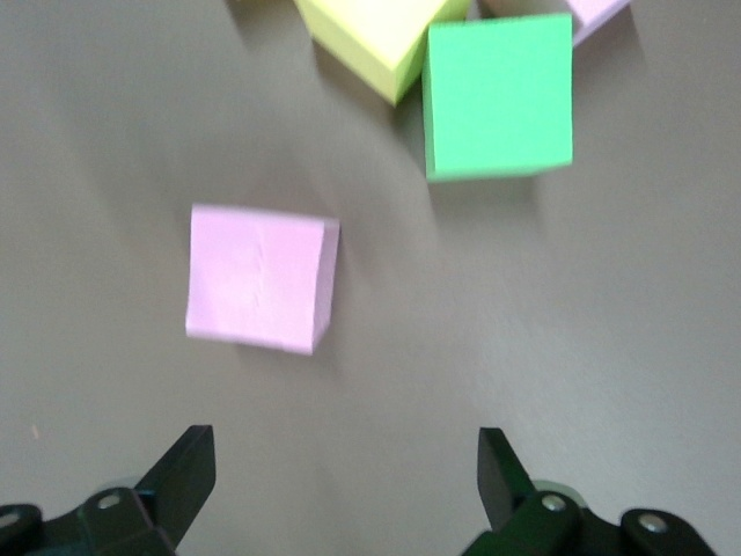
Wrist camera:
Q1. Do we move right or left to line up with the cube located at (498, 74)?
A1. Right.

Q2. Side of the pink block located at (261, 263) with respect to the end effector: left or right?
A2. Left.

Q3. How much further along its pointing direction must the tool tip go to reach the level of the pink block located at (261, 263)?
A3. 50 mm.

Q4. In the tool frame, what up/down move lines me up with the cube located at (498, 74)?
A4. Up: 148 mm.

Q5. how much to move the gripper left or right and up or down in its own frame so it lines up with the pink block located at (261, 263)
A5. Left: 42 mm, then up: 67 mm.

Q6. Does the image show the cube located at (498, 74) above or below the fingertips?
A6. Above.

